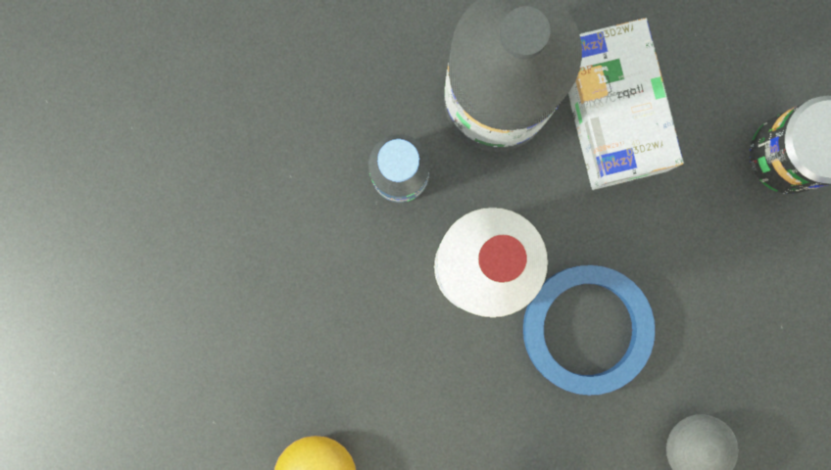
**How far apart are the bottle at 491,262 and the ball at 702,445 in real space, point to point?
Options: 17 centimetres | 33 centimetres | 66 centimetres | 131 centimetres**
33 centimetres

**Looking at this photo, what's the depth of the bottle at 491,262?
Options: 140 centimetres | 34 centimetres | 54 centimetres | 87 centimetres**
87 centimetres

**Is the camera more than 180 centimetres away from the ball at 702,445?
Options: No | Yes**
No

**Quick check: how far is the surface at 268,265 from the surface at 264,433?
Options: 4 centimetres | 26 centimetres | 7 centimetres | 14 centimetres**
14 centimetres

**Find the depth of the surface at 264,433.
Options: 556 centimetres | 117 centimetres | 255 centimetres**
117 centimetres

**What's the 3D distance the surface at 407,184 to the surface at 163,466?
Options: 15 centimetres | 32 centimetres | 67 centimetres | 7 centimetres**
32 centimetres

**How far back from the lens is the surface at 68,179?
Options: 118 centimetres | 32 centimetres | 61 centimetres | 226 centimetres**
118 centimetres

